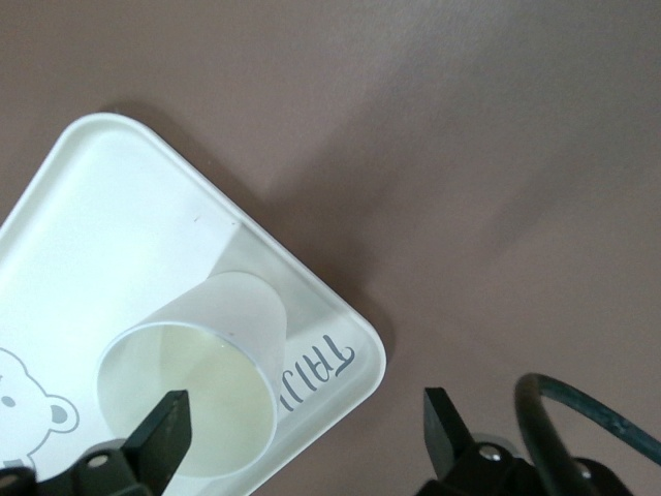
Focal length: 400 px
Along the gripper's own axes, the tray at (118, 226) is offset from the fingertips by 11 cm left, 7 cm up and 7 cm forward.
